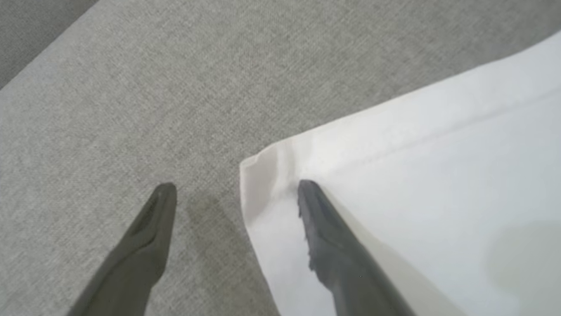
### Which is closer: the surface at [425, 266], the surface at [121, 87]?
That's the surface at [425, 266].

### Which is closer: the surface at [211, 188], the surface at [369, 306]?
That's the surface at [369, 306].

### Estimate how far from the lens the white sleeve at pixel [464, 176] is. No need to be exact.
It's 100 millimetres away.

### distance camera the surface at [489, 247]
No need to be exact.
The surface at [489, 247] sits about 95 millimetres away.

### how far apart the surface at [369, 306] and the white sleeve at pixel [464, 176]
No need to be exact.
Best guess: 56 millimetres.

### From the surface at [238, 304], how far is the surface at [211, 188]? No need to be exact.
Estimated: 39 millimetres.

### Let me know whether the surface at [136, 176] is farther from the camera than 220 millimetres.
Nope

